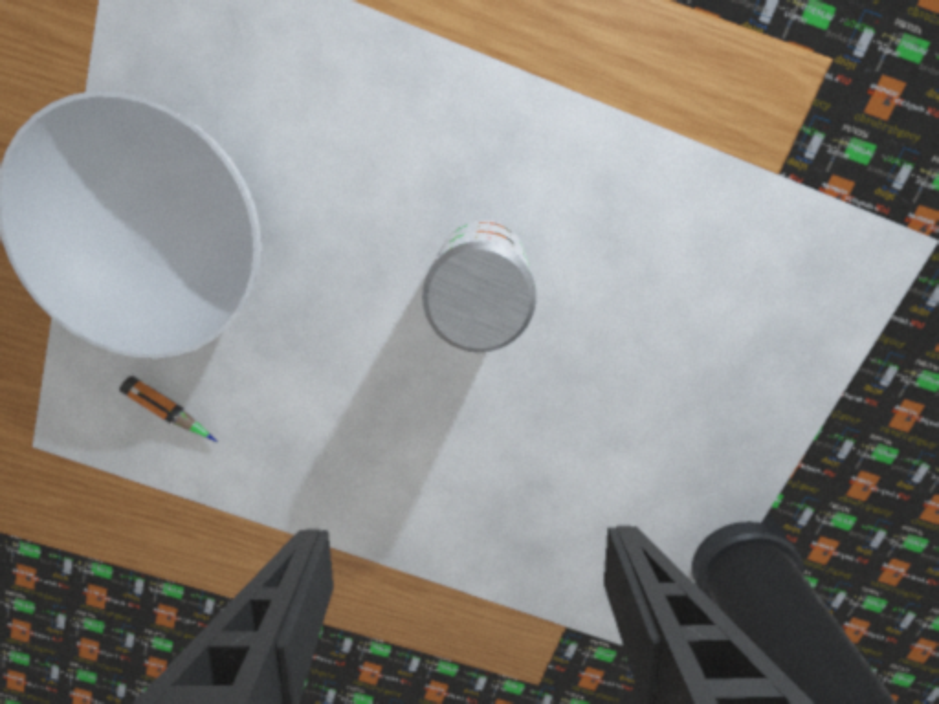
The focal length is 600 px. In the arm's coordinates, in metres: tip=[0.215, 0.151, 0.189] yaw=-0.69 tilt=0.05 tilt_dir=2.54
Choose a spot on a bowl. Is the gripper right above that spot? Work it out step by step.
Bowl: pixel (129, 224)
Spot straight below the gripper: (484, 319)
Offset right in the image ≈ -0.272 m
Offset up in the image ≈ 0.042 m
Image right, in the arm's axes = (cos(yaw), sin(yaw)) = (cos(-0.69), sin(-0.69)) = (0.771, -0.637)
Image up, in the arm's axes = (-sin(yaw), cos(yaw)) = (0.637, 0.771)
Move = offset right * image right + offset up * image up = -0.272 * (0.771, -0.637) + 0.042 * (0.637, 0.771) = (-0.183, 0.206) m
Goal = tip + move = (0.215, 0.151) + (-0.183, 0.206) = (0.032, 0.357) m
Distance to move = sqrt((-0.183)^2 + 0.206^2) = 0.276 m
Lined up (within 0.02 m)? 0.276 >= 0.02, so no
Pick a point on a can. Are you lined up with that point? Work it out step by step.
Can: pixel (479, 288)
Spot straight below the gripper: (484, 319)
Offset right in the image ≈ -0.002 m
Offset up in the image ≈ 0.019 m
Image right, in the arm's axes = (cos(yaw), sin(yaw)) = (cos(-0.69), sin(-0.69)) = (0.771, -0.637)
Image up, in the arm's axes = (-sin(yaw), cos(yaw)) = (0.637, 0.771)
Move = offset right * image right + offset up * image up = -0.002 * (0.771, -0.637) + 0.019 * (0.637, 0.771) = (0.011, 0.016) m
Goal = tip + move = (0.215, 0.151) + (0.011, 0.016) = (0.226, 0.167) m
Distance to move = sqrt(0.011^2 + 0.016^2) = 0.019 m
Lined up (within 0.02 m)? 0.019 < 0.02, so yes
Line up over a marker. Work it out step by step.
Marker: pixel (162, 406)
Spot straight below the gripper: (484, 319)
Offset right in the image ≈ -0.264 m
Offset up in the image ≈ -0.104 m
Image right, in the arm's axes = (cos(yaw), sin(yaw)) = (cos(-0.69), sin(-0.69)) = (0.771, -0.637)
Image up, in the arm's axes = (-sin(yaw), cos(yaw)) = (0.637, 0.771)
Move = offset right * image right + offset up * image up = -0.264 * (0.771, -0.637) + (-0.104) * (0.637, 0.771) = (-0.270, 0.088) m
Goal = tip + move = (0.215, 0.151) + (-0.270, 0.088) = (-0.055, 0.239) m
Distance to move = sqrt((-0.270)^2 + 0.088^2) = 0.284 m
Lined up already (within 0.02 m)? 0.284 >= 0.02, so no
